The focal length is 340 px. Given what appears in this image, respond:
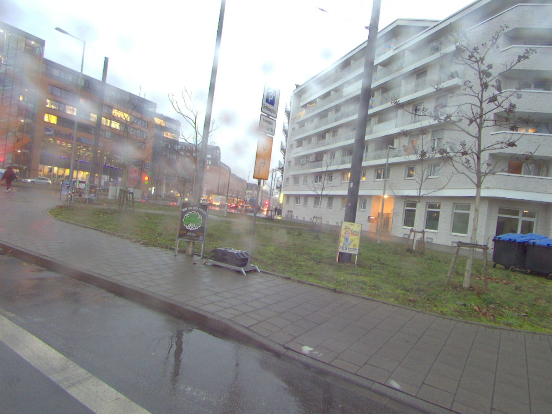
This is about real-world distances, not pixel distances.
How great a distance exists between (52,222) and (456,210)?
26.1 m

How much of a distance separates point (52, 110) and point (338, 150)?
72.0m

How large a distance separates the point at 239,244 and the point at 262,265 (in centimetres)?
393

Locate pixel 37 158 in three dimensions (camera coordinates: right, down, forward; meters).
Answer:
(-53.40, -10.45, 79.72)

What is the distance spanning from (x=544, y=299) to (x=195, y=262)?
8.39 meters

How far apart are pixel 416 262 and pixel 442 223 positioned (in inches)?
691

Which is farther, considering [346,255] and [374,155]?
[374,155]

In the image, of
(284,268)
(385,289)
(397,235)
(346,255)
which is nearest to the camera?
(385,289)

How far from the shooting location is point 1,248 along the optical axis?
25.0 ft

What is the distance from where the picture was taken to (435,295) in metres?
7.07

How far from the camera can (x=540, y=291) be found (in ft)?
29.9

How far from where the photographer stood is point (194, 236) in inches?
327

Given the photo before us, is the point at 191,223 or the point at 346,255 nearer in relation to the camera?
the point at 191,223

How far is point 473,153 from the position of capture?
24.3 feet

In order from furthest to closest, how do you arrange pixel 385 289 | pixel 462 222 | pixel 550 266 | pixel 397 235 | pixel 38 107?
pixel 38 107 → pixel 397 235 → pixel 462 222 → pixel 550 266 → pixel 385 289

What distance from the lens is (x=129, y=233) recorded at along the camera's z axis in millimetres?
10776

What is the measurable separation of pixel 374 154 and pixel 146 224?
87.0 feet

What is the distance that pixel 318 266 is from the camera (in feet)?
30.4

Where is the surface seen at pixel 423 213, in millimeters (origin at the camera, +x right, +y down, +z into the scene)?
(12926, 503, 29049)

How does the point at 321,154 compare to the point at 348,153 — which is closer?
the point at 348,153

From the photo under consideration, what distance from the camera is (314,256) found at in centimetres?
1080

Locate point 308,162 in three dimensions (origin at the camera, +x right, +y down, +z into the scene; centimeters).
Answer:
(494, -648, 5178)

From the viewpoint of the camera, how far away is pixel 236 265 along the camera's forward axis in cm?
727
